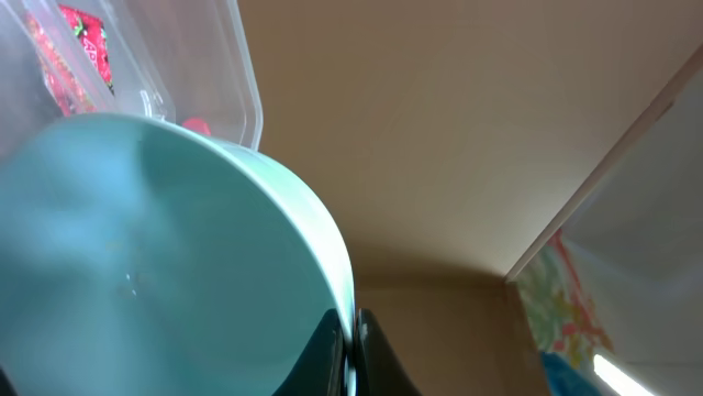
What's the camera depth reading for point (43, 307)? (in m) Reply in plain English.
Point (43, 307) sits about 0.109 m away.
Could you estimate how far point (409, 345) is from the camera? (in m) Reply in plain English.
It's about 1.092 m away.
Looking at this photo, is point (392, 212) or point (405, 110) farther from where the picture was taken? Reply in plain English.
Point (392, 212) is deeper.
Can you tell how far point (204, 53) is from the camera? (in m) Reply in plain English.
Around 0.310 m.
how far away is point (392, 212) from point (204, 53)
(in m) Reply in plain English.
Roughly 0.668 m in a straight line.
